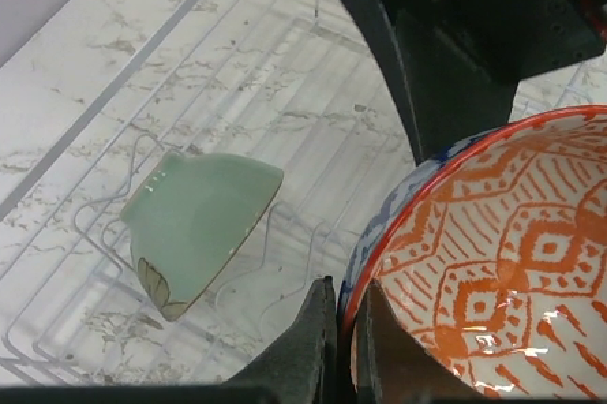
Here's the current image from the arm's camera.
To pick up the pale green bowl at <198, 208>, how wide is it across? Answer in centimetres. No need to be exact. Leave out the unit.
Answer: 9
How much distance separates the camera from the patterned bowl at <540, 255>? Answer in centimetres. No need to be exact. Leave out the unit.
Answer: 17
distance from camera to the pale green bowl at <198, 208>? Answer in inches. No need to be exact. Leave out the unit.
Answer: 12
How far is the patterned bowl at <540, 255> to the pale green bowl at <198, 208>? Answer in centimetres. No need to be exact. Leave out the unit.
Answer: 20
